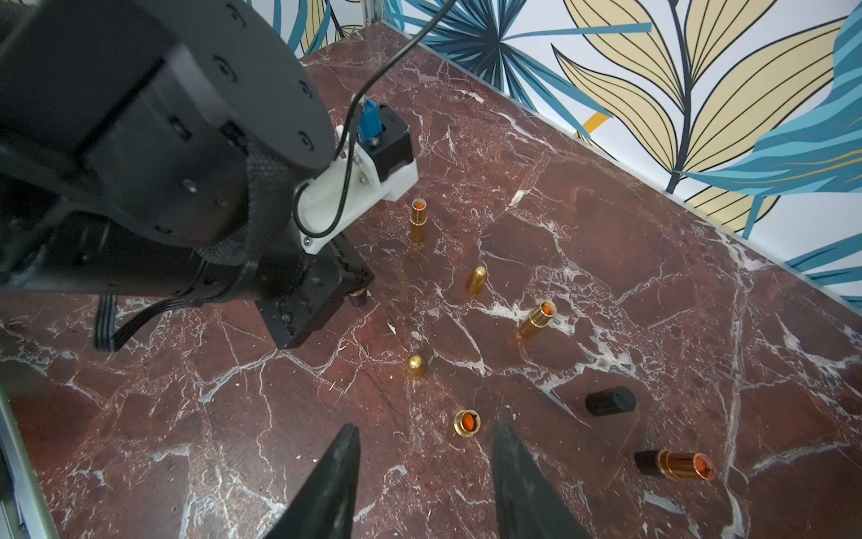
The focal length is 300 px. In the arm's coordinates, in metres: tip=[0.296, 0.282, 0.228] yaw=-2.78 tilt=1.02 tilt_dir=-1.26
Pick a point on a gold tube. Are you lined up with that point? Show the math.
Gold tube: pixel (543, 313)
Spot straight below the gripper: (406, 458)
Error right in the picture ~ 0.124 m
Error up in the picture ~ 0.109 m
Picture right, in the arm's axes = (cos(yaw), sin(yaw)) = (cos(-2.78), sin(-2.78)) = (-0.935, -0.354)
Picture up, in the arm's axes = (-sin(yaw), cos(yaw)) = (0.354, -0.935)
Move = error right * picture right + error up * picture up = 0.124 * (-0.935, -0.354) + 0.109 * (0.354, -0.935) = (-0.077, -0.146) m
New position = tip + move = (0.296, 0.282) + (-0.077, -0.146) = (0.219, 0.136) m
Distance to move = sqrt((-0.077)**2 + (-0.146)**2) = 0.165 m
Lined up (within 0.02 m)? 0.165 >= 0.02, so no
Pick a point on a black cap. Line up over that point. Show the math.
Black cap: pixel (612, 401)
Spot straight below the gripper: (406, 458)
Error right in the picture ~ 0.180 m
Error up in the picture ~ 0.041 m
Picture right, in the arm's axes = (cos(yaw), sin(yaw)) = (cos(-2.78), sin(-2.78)) = (-0.935, -0.354)
Picture up, in the arm's axes = (-sin(yaw), cos(yaw)) = (0.354, -0.935)
Move = error right * picture right + error up * picture up = 0.180 * (-0.935, -0.354) + 0.041 * (0.354, -0.935) = (-0.154, -0.102) m
New position = tip + move = (0.296, 0.282) + (-0.154, -0.102) = (0.142, 0.180) m
Distance to move = sqrt((-0.154)**2 + (-0.102)**2) = 0.185 m
Lined up already (within 0.02 m)? 0.185 >= 0.02, so no
